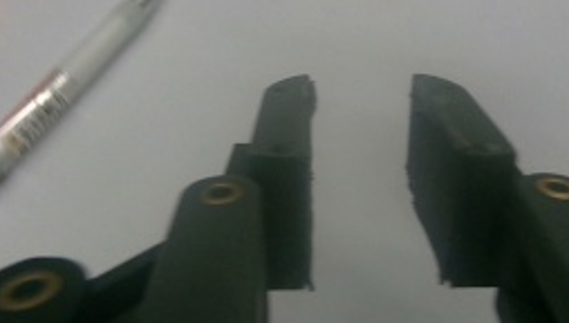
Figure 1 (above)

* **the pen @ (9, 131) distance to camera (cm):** 16.8
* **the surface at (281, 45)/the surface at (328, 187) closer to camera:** surface at (328, 187)
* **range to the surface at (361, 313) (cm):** 13.5
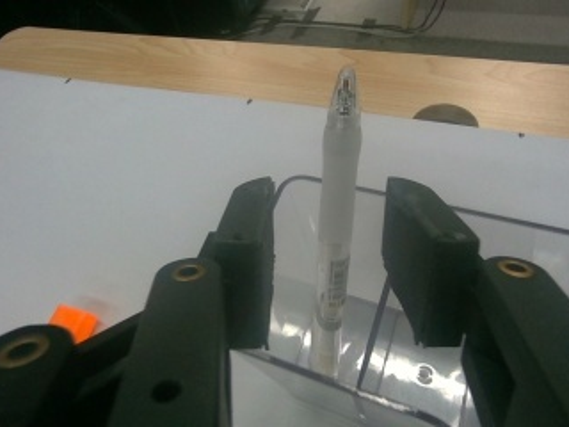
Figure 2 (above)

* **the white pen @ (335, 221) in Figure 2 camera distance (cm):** 12.3
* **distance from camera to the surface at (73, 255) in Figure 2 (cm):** 26.4
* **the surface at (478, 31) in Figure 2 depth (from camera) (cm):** 131.7
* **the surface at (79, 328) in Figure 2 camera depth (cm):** 21.8
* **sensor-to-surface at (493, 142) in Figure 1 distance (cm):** 7.6
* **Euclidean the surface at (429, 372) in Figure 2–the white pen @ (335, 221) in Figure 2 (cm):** 11.1
